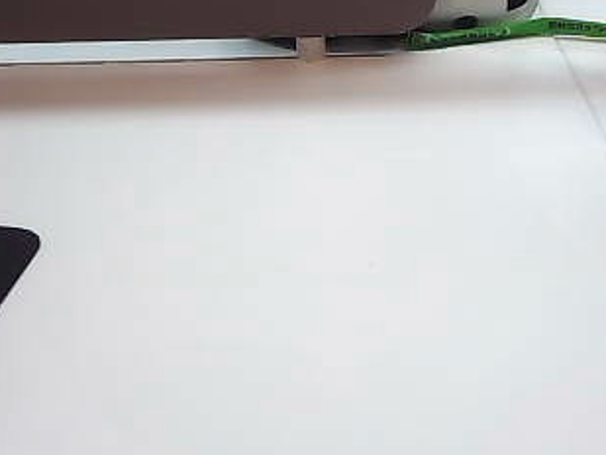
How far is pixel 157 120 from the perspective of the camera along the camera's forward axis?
0.614 m

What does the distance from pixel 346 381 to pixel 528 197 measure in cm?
18.0

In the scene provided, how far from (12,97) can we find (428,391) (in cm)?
44.2

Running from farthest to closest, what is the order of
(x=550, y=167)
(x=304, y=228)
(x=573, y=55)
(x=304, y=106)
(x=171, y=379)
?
(x=573, y=55)
(x=304, y=106)
(x=550, y=167)
(x=304, y=228)
(x=171, y=379)

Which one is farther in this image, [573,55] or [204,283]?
[573,55]

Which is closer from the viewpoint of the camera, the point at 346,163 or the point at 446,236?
the point at 446,236

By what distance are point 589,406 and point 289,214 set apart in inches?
7.88

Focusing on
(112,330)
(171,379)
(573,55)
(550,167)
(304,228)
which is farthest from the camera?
(573,55)

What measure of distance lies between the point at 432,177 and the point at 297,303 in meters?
0.143

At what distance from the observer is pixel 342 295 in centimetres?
41.7

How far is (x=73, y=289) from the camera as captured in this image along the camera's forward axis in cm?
43.7

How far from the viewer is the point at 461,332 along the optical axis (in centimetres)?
38.6

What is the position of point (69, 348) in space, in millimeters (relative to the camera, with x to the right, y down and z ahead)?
(-101, 52, 397)

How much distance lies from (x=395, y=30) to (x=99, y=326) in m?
0.376

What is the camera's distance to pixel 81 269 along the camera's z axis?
0.451 metres

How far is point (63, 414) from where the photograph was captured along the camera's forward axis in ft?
1.180

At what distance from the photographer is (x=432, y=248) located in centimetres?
44.8

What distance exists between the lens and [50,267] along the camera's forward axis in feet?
1.493

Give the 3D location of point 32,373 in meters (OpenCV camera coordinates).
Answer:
(-0.113, 0.061, 0.383)

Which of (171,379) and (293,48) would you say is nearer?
(171,379)

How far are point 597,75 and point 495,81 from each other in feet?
0.244

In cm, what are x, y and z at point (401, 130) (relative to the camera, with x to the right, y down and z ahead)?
(6.4, -6.3, 57.5)

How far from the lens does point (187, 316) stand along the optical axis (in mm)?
410
